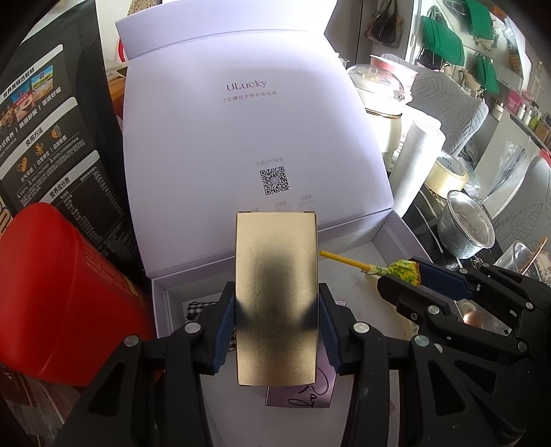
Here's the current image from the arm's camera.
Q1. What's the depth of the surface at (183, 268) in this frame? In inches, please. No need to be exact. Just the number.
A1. 6

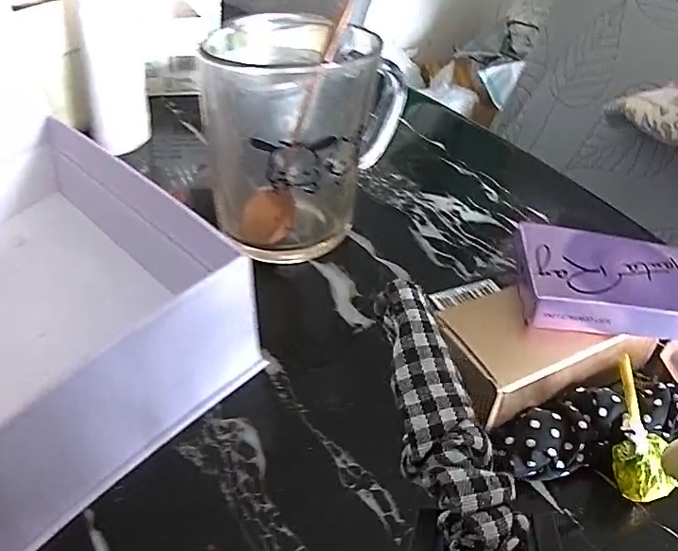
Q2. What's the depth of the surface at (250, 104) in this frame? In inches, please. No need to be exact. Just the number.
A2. 9

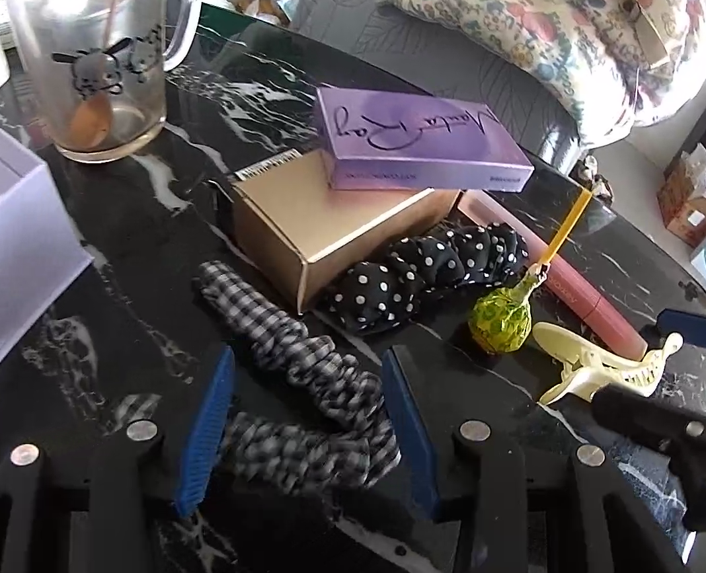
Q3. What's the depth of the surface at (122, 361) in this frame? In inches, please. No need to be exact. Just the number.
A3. 5

